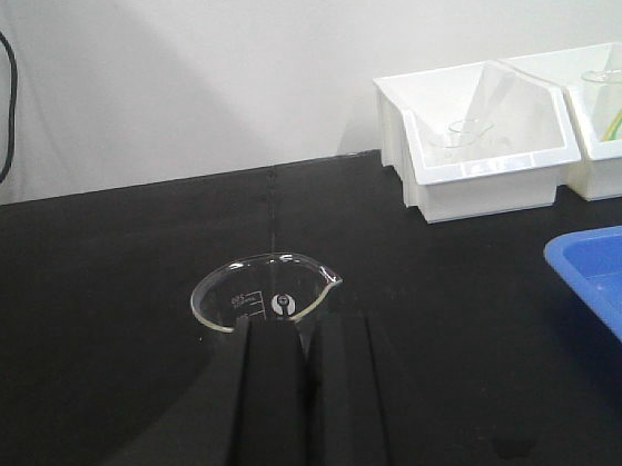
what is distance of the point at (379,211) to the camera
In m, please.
The range from the camera to the point at (379,211) is 0.598 metres.
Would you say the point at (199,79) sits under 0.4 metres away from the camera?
No
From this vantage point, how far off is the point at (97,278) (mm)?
The distance from the camera to the point at (97,278) is 551 millimetres.
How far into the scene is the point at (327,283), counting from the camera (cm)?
The range from the camera to the point at (327,283) is 31.1 centimetres.
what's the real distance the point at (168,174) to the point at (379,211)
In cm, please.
The estimated distance from the point at (379,211) to the point at (168,174) is 34.7 centimetres.
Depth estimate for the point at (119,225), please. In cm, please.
The z-distance from the camera to the point at (119,225) is 66.3 centimetres.
